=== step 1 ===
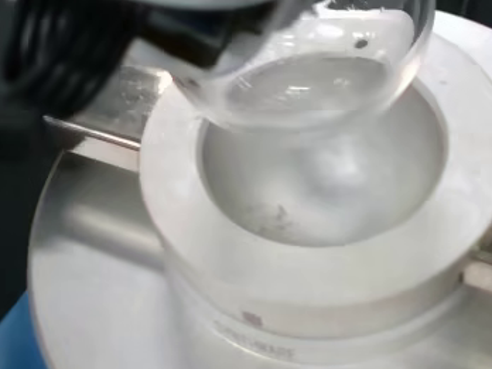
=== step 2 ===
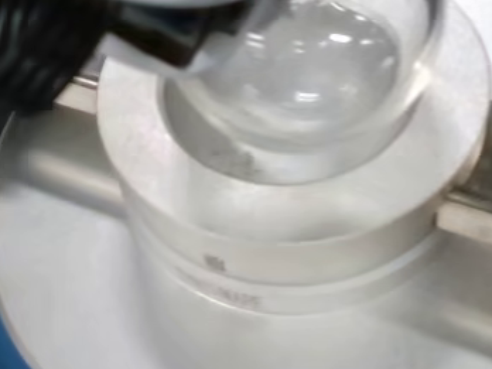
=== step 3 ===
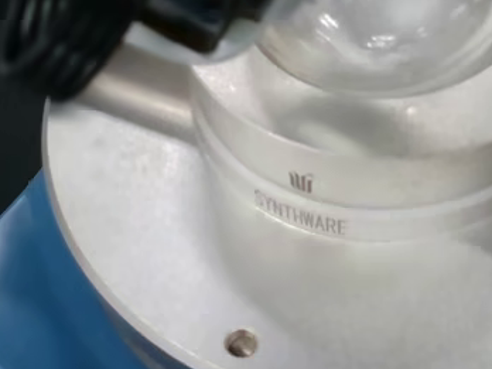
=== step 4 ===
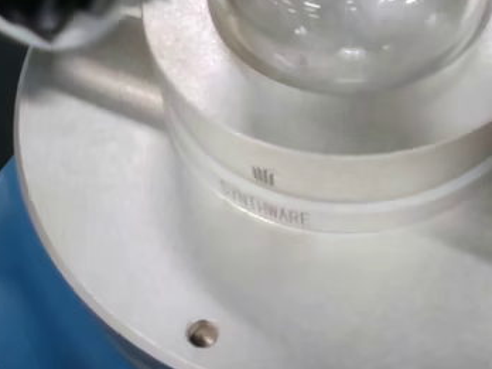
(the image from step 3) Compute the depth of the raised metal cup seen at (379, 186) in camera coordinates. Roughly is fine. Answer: ~150mm
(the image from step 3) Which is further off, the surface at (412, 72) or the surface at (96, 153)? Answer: the surface at (96, 153)
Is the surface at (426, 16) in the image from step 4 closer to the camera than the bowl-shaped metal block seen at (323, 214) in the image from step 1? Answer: yes
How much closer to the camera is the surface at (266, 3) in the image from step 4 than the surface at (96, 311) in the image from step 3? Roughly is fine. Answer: 42mm
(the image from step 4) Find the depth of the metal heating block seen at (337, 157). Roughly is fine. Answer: ~145mm
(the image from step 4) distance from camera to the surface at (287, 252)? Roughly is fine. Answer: ~164mm
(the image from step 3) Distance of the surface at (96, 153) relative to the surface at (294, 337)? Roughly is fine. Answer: ~58mm
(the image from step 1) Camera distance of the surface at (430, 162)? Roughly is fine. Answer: ~182mm
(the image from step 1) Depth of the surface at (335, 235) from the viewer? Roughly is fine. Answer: ~184mm
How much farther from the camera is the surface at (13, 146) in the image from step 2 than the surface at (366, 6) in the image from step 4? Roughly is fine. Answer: 53mm
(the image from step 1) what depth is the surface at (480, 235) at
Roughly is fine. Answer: ~166mm
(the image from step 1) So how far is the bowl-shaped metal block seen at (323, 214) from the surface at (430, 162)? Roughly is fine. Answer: ~25mm
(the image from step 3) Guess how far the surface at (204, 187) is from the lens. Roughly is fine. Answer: ~174mm
